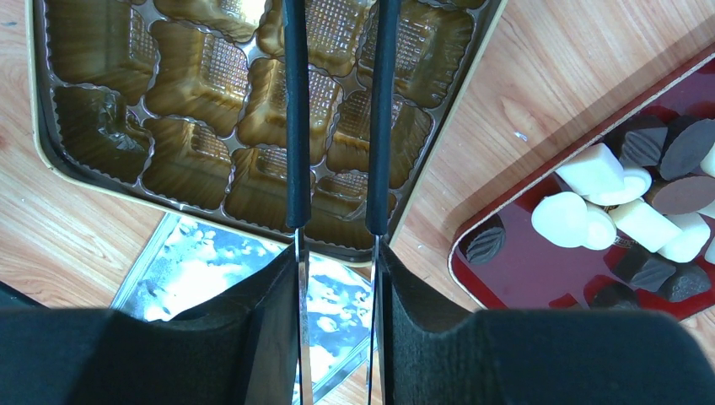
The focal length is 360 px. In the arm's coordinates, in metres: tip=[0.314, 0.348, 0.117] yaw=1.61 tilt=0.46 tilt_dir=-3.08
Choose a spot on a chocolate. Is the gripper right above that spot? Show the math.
Chocolate: pixel (644, 269)
Spot straight below the gripper: (347, 177)
Offset right in the image ≈ 0.200 m
Offset up in the image ≈ -0.061 m
Image right, in the arm's axes = (cos(yaw), sin(yaw)) = (cos(1.61), sin(1.61)) = (-0.039, 0.999)
Image up, in the arm's axes = (-sin(yaw), cos(yaw)) = (-0.999, -0.039)
Move = offset right × image right + offset up × image up = 0.200 × (-0.039, 0.999) + (-0.061) × (-0.999, -0.039) = (0.053, 0.202) m
Target = tip + move = (0.314, 0.348) + (0.053, 0.202) = (0.367, 0.550) m
Length of the move = √(0.053² + 0.202²) = 0.209 m
Lined up (within 0.02 m)? 0.209 ≥ 0.02, so no
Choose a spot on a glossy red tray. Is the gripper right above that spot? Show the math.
Glossy red tray: pixel (540, 274)
Spot straight below the gripper: (347, 177)
Offset right in the image ≈ 0.141 m
Offset up in the image ≈ -0.079 m
Image right, in the arm's axes = (cos(yaw), sin(yaw)) = (cos(1.61), sin(1.61)) = (-0.039, 0.999)
Image up, in the arm's axes = (-sin(yaw), cos(yaw)) = (-0.999, -0.039)
Move = offset right × image right + offset up × image up = 0.141 × (-0.039, 0.999) + (-0.079) × (-0.999, -0.039) = (0.073, 0.144) m
Target = tip + move = (0.314, 0.348) + (0.073, 0.144) = (0.387, 0.492) m
Length of the move = √(0.073² + 0.144²) = 0.161 m
Lined up (within 0.02 m)? 0.161 ≥ 0.02, so no
